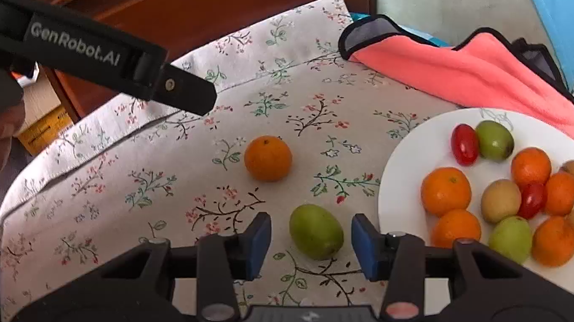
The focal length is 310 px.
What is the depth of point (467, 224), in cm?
15.0
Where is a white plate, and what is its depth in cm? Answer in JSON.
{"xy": [410, 162], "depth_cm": 20.8}
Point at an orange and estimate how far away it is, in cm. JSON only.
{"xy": [445, 187], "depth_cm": 17.1}
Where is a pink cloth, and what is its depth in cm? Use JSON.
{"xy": [476, 75], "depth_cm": 25.8}
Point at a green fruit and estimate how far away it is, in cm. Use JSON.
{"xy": [317, 232], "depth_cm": 16.6}
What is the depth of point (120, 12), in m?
0.256
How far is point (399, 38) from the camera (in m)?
0.281
